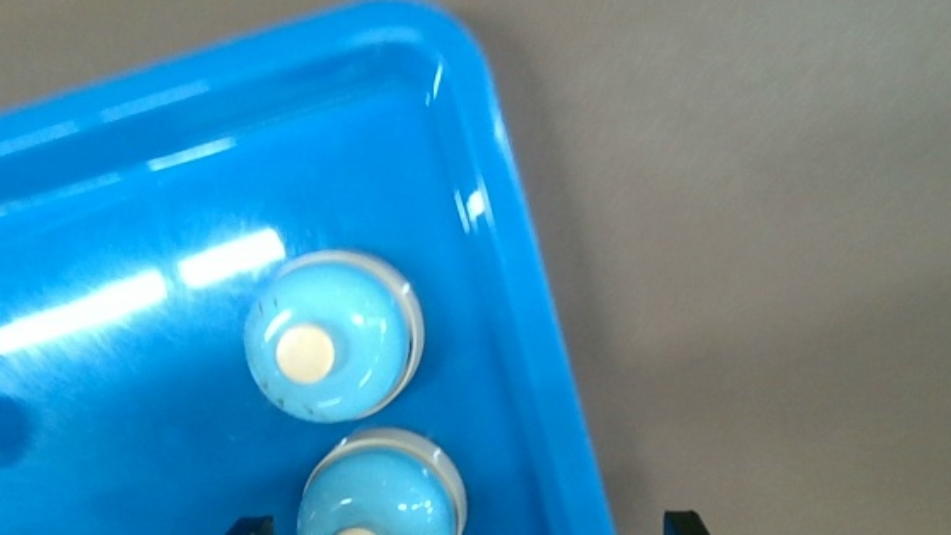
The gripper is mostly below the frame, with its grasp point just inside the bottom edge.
Operator: How much space is there between your fingertips and the tray located at 135,204, in m? Leave out the unit.
Robot: 0.191
